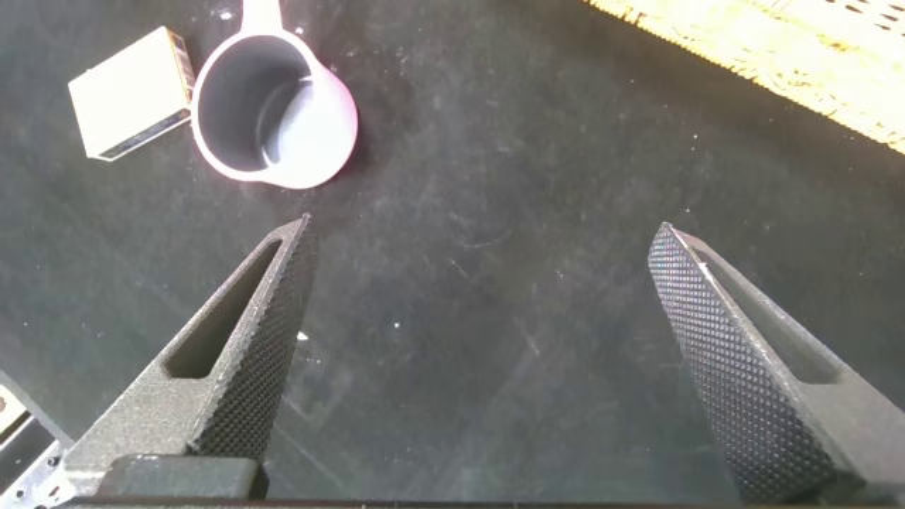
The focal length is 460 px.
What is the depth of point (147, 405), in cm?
7.7
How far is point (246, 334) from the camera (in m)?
0.09
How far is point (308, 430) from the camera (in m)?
0.31
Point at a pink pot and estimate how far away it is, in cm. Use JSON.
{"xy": [276, 113], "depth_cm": 31.9}
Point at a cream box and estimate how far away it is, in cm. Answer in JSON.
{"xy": [130, 92], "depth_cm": 33.2}
